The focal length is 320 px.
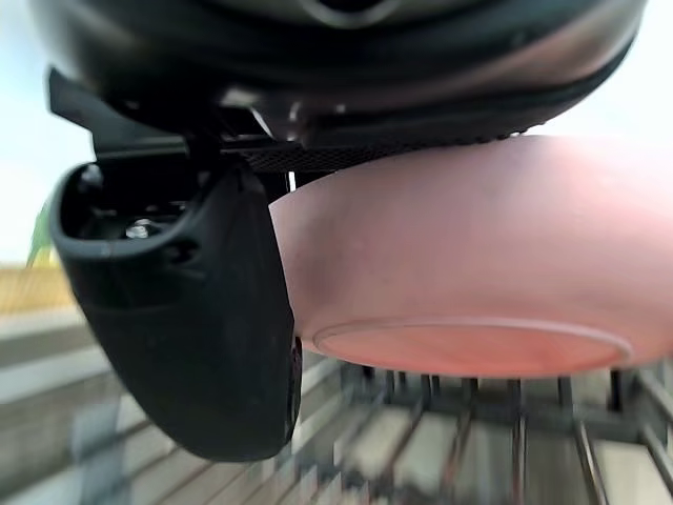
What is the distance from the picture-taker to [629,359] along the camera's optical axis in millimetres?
94

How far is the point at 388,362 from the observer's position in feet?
0.441

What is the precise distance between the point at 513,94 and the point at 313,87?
3.0 cm

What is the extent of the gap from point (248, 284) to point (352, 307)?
1.34 inches

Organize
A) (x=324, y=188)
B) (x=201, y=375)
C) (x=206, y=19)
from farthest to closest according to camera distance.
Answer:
1. (x=324, y=188)
2. (x=201, y=375)
3. (x=206, y=19)

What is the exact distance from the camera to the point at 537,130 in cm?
10.7

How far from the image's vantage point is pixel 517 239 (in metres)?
0.070

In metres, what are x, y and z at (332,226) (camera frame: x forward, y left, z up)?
(0.089, 0.002, 0.009)

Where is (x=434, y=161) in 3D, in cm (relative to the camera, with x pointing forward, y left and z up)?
(7.7, -2.3, 2.3)

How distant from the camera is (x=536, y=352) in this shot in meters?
0.113

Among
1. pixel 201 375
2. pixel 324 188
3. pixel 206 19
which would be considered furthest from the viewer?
pixel 324 188

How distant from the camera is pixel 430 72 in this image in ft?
0.145

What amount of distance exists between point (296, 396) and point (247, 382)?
40 mm

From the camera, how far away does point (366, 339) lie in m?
0.106

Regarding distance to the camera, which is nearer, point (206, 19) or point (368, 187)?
point (206, 19)

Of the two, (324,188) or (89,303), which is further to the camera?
(324,188)

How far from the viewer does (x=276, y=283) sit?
0.257 feet

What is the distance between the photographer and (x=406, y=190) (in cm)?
7.9

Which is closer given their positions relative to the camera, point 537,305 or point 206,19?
point 206,19

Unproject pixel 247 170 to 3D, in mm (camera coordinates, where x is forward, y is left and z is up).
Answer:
(64, 19, 17)

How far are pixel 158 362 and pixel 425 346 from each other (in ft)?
0.286

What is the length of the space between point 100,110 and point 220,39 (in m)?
0.029

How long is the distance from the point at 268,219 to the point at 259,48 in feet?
0.126
